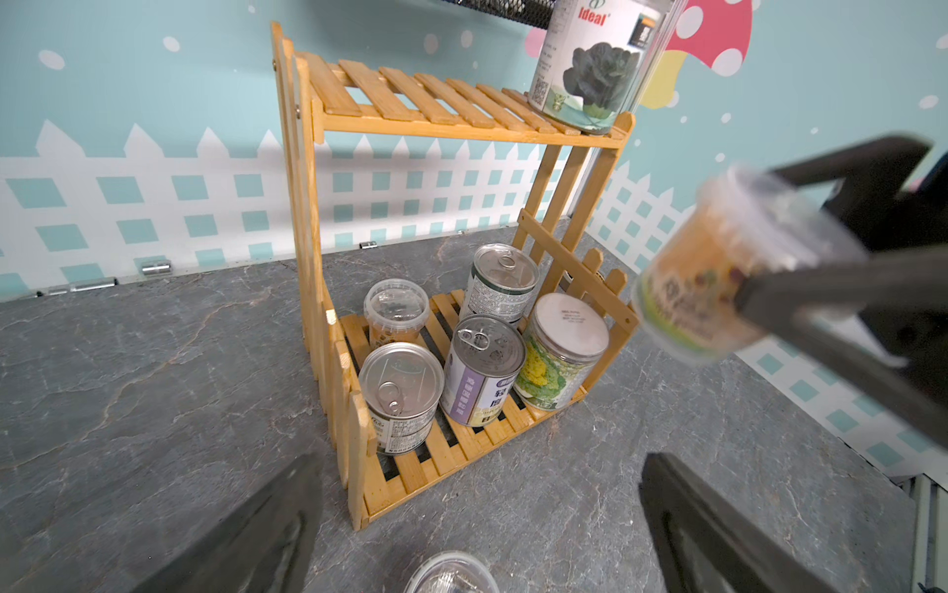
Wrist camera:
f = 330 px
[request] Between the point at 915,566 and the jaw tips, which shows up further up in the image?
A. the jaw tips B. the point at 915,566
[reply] A
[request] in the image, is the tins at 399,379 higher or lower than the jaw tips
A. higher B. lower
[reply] A
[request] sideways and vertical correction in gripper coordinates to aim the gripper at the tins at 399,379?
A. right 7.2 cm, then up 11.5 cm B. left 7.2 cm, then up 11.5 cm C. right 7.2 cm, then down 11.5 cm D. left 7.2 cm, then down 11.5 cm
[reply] D
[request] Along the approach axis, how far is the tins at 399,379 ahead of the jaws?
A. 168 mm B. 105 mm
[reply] A
